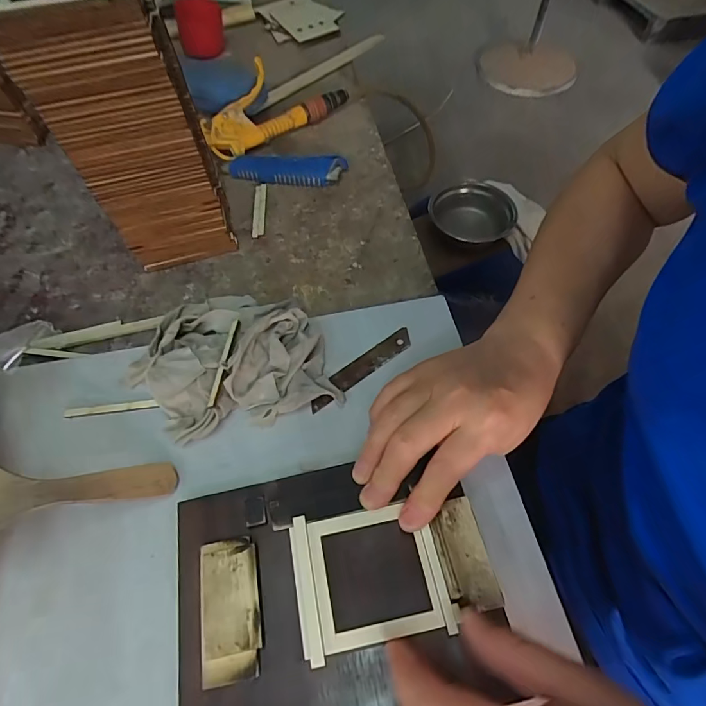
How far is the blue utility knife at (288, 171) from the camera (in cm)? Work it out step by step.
Edge pixels: (227, 168), (347, 169)
Real size parallel to the image plane ≈ 13.7 cm
Size in the image = √((347 - 227)² + (169 - 168)²) = 120 px
Focal length ≈ 430 px
Distance = focal length · real size / size in the image = 430 · 13.7 / 120 = 49.1 cm
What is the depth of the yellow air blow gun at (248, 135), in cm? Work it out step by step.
Edge pixels: (209, 148), (345, 90)
Real size parallel to the image plane ≈ 18.0 cm
Size in the image = √((345 - 209)² + (148 - 90)²) = 148 px
Distance = focal length · real size / size in the image = 430 · 18.0 / 148 = 52.3 cm
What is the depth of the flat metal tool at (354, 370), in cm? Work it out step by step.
Edge pixels: (311, 403), (408, 334)
Real size parallel to the image plane ≈ 9.7 cm
Size in the image = √((408 - 311)² + (403 - 334)²) = 119 px
Distance = focal length · real size / size in the image = 430 · 9.7 / 119 = 35.1 cm
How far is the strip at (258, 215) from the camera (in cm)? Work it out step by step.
Edge pixels: (261, 184), (257, 238)
Real size parallel to the image plane ≈ 6.0 cm
Size in the image = √((261 - 257)² + (238 - 184)²) = 54 px
Distance = focal length · real size / size in the image = 430 · 6.0 / 54 = 47.8 cm
